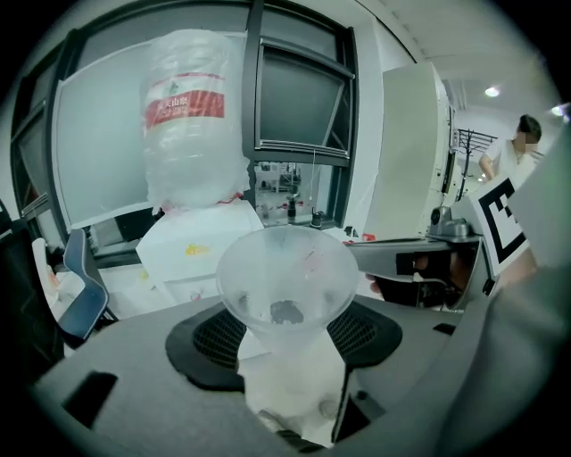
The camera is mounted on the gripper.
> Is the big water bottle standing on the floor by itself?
No, it is sitting upside down on top of a white unit.
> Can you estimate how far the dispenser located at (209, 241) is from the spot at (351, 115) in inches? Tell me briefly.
Looks like 55.4 inches.
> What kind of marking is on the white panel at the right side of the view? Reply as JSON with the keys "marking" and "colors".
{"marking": "square block-patterned marker", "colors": ["black", "white"]}
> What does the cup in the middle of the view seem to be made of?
Translucent plastic
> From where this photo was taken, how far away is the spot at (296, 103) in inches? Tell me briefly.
Approximately 35.0 inches.
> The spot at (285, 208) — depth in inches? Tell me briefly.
Roughly 56.6 inches.
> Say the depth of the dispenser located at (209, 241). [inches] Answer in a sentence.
That's 10.1 inches.
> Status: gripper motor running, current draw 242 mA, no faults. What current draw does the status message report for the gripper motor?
The gripper motor's reported current draw is 242 mA.
